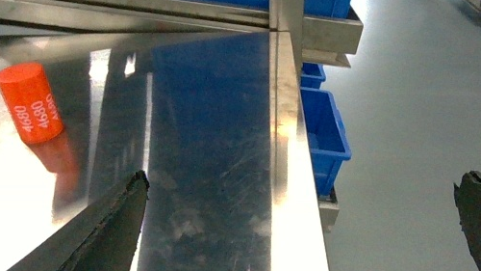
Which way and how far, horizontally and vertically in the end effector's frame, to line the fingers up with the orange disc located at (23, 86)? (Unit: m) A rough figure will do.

Shift 0.27 metres left and 0.13 metres down.

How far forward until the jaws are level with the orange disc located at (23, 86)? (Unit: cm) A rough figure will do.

About 28 centimetres.

